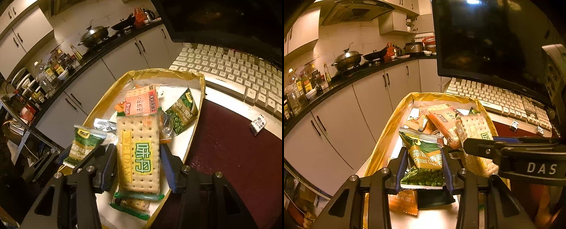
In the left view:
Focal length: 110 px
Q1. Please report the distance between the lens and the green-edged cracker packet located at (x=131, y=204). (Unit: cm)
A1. 11.1

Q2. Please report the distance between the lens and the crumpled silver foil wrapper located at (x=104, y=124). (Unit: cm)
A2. 18.5

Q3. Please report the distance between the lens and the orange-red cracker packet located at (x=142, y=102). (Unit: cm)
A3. 17.3

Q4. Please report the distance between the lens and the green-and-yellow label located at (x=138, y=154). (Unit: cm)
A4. 11.1

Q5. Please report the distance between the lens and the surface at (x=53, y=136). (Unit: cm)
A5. 72.3

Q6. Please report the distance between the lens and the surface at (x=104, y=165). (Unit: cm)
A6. 8.0

